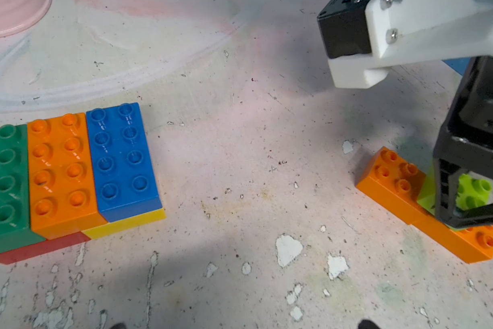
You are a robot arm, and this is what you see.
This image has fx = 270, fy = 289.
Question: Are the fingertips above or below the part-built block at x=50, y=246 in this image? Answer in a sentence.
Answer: In the image, the fingertips are below the part-built block at x=50, y=246.

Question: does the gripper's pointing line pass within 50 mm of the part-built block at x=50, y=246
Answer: No

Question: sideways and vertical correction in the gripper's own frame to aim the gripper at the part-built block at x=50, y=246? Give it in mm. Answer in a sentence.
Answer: The alignment correction needed for the part-built block at x=50, y=246 in the tool frame is 113 mm left and 21 mm down.

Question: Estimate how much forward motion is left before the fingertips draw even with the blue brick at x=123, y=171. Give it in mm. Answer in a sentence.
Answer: Looking down the gripper's axis, the fingertips are behind the blue brick at x=123, y=171 by 76 mm.

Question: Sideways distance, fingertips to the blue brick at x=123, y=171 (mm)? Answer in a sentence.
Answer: The side offset from the fingertips to the blue brick at x=123, y=171 works out to 68 mm left.

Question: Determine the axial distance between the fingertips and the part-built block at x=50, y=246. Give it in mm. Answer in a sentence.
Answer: The part-built block at x=50, y=246 lies ahead of the gripper tips, along the gripper axis, by 62 mm.

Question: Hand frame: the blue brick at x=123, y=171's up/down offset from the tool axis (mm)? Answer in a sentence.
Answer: In the gripper frame, the vertical correction needed to align with the blue brick at x=123, y=171 is 18 mm up.

